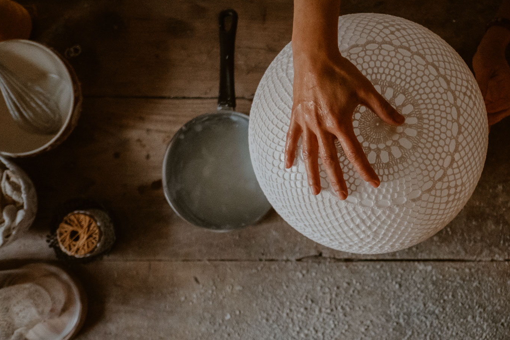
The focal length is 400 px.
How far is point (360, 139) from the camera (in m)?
0.340
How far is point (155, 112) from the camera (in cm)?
65.0
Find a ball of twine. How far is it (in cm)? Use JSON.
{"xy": [81, 231], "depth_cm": 57.5}
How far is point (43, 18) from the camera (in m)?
0.652
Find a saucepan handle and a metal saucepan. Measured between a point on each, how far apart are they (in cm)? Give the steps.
Saucepan handle: at (227, 59), depth ≈ 60.3 cm
Metal saucepan: at (215, 158), depth ≈ 63.0 cm
Offset in the image plane ≈ 15.3 cm
Depth offset = 63.0 − 60.3 = 2.7 cm
Straight-line distance = √(offset in the image plane² + depth offset²) = √(15.3² + 2.7²) = 15.5 cm
